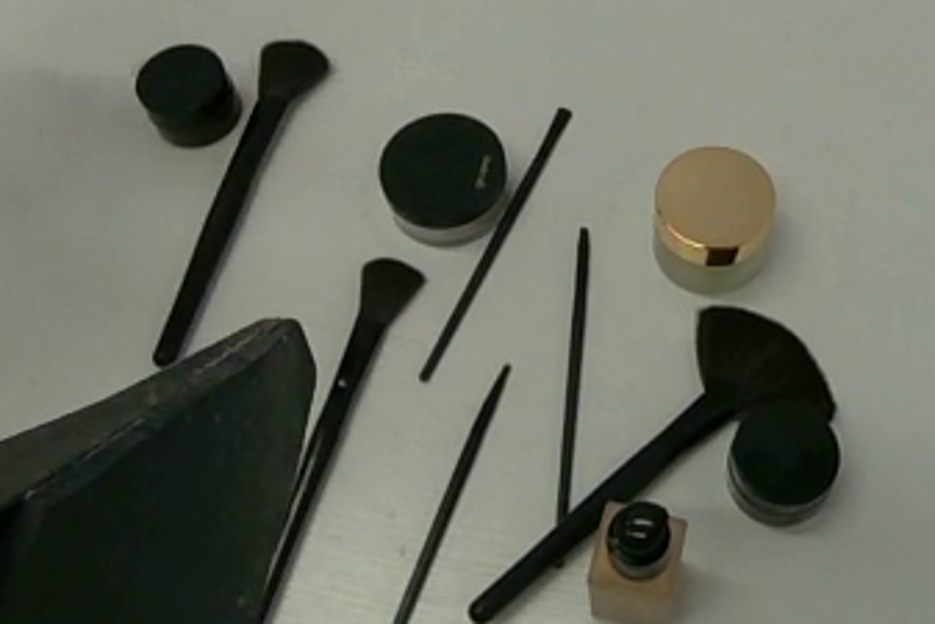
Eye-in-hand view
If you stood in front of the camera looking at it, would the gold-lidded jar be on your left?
Yes.

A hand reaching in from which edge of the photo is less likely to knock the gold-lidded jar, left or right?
Left.

